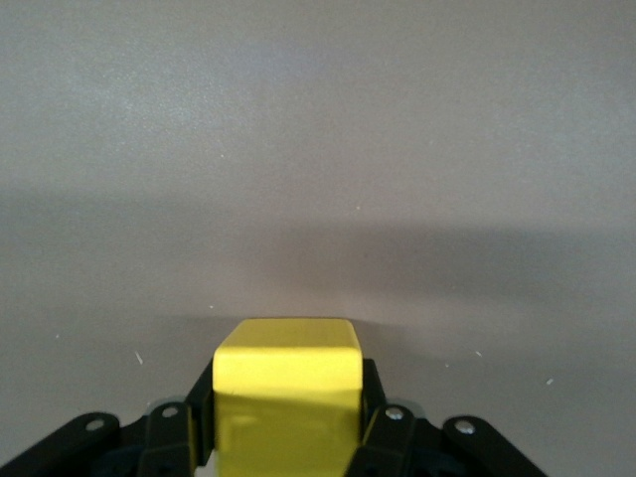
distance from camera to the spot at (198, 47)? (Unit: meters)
~0.155 m.
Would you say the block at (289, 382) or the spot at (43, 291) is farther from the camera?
The spot at (43, 291).
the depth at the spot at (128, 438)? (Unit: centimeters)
~10.8 cm.
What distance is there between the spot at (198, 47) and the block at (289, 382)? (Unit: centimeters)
~13.5 cm.
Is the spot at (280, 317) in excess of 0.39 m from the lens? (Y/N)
N.
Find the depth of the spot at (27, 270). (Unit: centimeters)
~17.3 cm.
